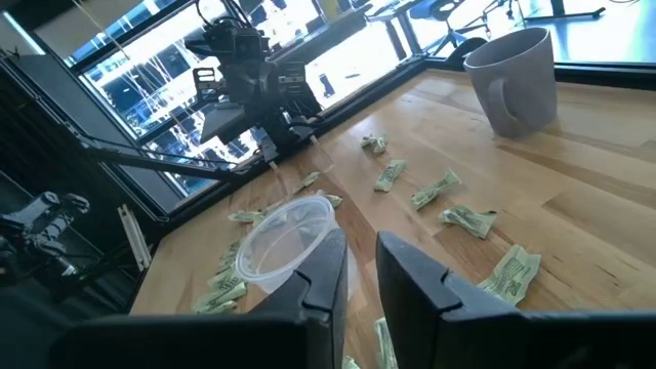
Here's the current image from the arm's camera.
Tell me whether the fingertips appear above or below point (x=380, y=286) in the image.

above

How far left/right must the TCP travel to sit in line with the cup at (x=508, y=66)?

16.9 cm to the right

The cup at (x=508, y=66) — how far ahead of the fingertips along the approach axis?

roughly 26.3 cm

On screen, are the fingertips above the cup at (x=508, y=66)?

no

